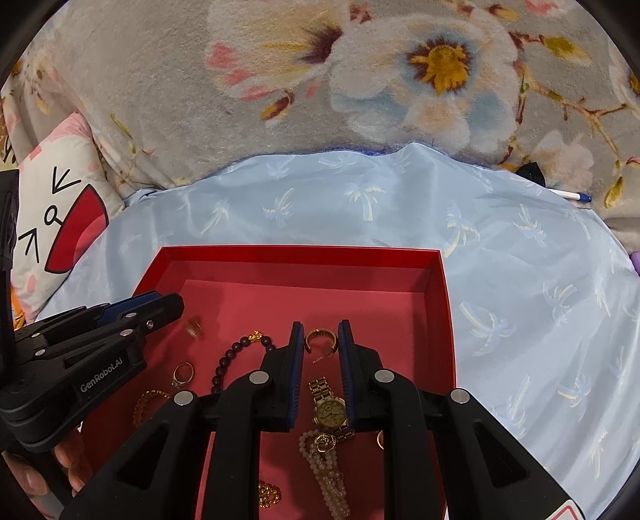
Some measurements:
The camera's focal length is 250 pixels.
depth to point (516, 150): 0.220 meters
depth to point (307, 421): 0.139 meters
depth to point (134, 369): 0.074 meters
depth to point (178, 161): 0.342 meters
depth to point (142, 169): 0.361 meters
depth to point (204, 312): 0.207 meters
